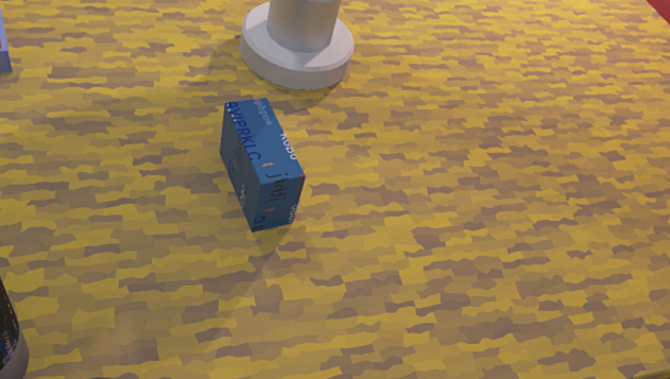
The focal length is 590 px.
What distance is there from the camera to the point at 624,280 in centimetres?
61.8

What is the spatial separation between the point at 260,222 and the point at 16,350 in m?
0.222

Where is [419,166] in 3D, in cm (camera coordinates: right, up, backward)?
(9.4, 2.6, -66.1)

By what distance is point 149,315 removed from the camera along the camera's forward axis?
48.0cm

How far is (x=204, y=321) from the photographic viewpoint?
0.487 metres

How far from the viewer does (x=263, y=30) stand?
69.9cm

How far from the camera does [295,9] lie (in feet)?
2.122

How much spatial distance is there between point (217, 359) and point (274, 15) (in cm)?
38.8

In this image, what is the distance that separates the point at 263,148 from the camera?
1.734ft

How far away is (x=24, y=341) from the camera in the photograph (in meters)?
0.430

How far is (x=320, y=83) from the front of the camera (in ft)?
2.279

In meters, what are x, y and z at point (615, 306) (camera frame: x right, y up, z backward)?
(0.280, -0.117, -0.594)

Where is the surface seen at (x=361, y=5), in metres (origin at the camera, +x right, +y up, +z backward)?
(0.037, 0.258, -0.843)

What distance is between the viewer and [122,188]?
554 millimetres
